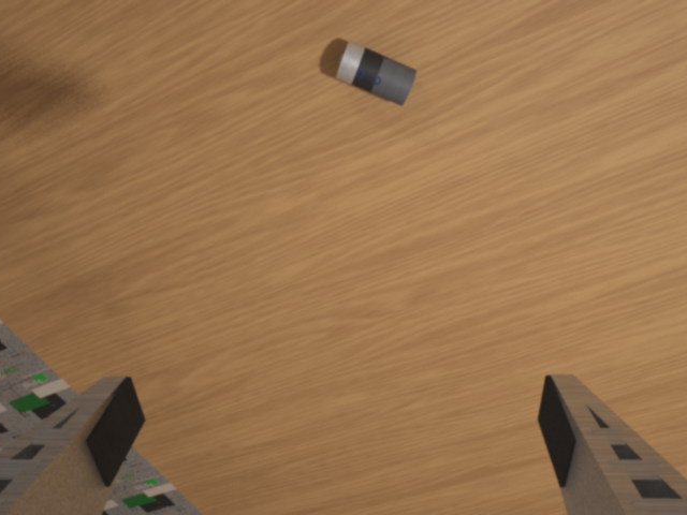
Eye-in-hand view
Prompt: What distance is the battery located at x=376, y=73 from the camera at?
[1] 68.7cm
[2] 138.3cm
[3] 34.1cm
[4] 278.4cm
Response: [3] 34.1cm

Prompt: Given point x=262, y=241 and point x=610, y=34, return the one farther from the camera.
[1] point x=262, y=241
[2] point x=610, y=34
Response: [1] point x=262, y=241

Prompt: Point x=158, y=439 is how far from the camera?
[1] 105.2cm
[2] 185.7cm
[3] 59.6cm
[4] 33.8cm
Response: [3] 59.6cm

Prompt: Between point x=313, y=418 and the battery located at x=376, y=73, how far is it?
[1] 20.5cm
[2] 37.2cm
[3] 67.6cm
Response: [2] 37.2cm

